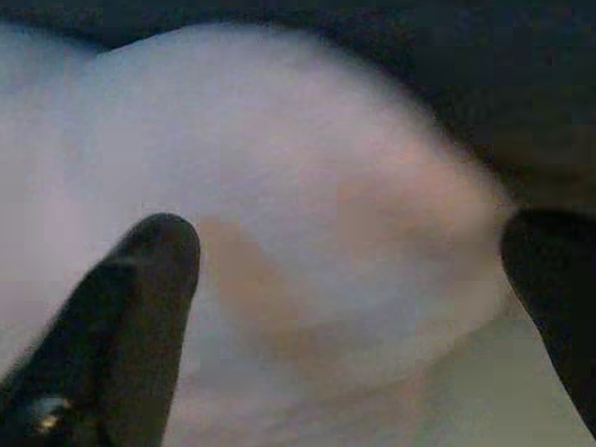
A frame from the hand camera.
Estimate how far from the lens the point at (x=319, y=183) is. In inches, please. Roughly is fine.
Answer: 4 inches
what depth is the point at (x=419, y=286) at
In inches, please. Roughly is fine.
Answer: 5 inches
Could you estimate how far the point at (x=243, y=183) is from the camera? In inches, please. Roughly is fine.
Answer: 5 inches
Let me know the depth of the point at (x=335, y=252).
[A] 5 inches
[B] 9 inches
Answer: A
